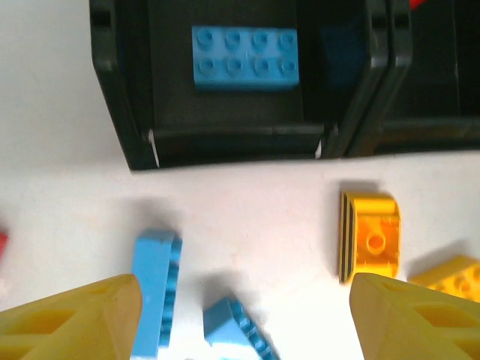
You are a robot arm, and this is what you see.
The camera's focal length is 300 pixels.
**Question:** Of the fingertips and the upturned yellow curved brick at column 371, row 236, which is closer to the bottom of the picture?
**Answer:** The fingertips are nearer the bottom of the picture than the upturned yellow curved brick at column 371, row 236.

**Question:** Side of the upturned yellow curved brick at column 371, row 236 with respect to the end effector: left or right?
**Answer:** Confirmed: right.

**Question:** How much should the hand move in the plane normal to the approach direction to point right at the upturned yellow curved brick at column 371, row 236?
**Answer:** You'd move 8 cm to the right and 4 cm down.

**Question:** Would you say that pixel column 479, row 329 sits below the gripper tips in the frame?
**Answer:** Yes.

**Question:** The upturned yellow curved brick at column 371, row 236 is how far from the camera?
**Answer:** I'd say 19 cm.

